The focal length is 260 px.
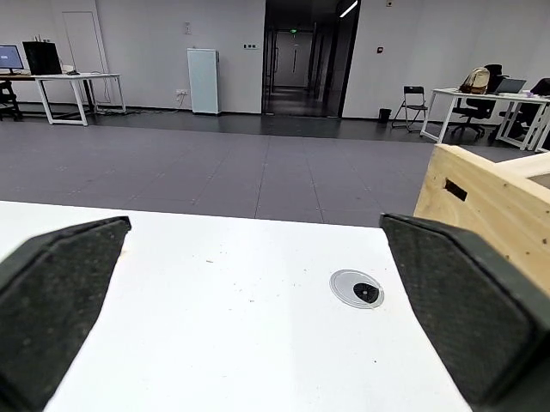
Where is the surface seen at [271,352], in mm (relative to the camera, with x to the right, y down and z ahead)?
(0, 133, 252)

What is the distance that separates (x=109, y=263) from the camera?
8.6cm

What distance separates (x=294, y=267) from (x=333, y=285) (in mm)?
59

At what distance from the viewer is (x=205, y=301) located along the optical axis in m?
0.304

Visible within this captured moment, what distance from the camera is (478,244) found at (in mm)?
64

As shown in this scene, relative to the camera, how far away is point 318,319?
28.7 cm

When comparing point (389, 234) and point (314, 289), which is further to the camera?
point (314, 289)

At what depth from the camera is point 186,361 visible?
0.240 m

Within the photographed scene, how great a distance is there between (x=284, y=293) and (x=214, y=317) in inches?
3.46

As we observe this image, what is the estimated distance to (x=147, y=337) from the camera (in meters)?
0.260

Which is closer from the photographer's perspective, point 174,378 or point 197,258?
point 174,378

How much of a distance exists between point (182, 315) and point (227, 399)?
0.102 m

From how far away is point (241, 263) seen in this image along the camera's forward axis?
366mm

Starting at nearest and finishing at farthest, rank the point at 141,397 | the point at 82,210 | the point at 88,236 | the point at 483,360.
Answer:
the point at 483,360 < the point at 88,236 < the point at 141,397 < the point at 82,210

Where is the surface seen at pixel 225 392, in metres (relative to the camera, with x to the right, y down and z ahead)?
(-0.038, 0.149, 0.219)

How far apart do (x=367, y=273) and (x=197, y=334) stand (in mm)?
231

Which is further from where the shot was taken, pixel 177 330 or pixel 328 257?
pixel 328 257

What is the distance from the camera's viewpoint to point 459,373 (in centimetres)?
6.1

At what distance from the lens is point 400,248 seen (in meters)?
0.085

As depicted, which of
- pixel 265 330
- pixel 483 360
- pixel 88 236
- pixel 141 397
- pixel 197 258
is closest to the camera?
pixel 483 360

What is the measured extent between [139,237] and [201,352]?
0.771 ft

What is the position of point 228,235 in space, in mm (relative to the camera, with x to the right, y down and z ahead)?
(-70, 34, 426)

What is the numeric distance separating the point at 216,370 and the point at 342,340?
126mm
